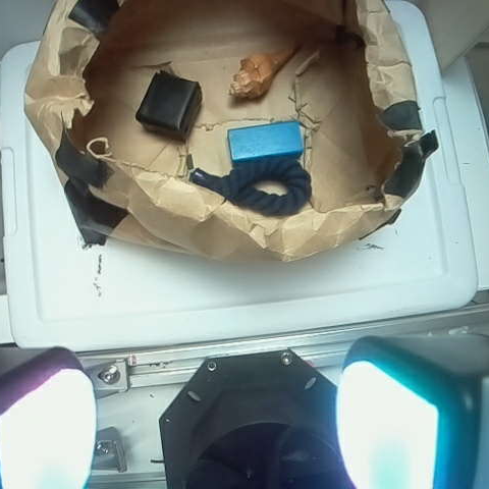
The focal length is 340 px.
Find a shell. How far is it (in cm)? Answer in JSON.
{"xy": [259, 73], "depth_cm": 28.4}
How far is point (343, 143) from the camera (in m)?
0.292
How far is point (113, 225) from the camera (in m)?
0.248
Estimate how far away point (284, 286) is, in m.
0.288
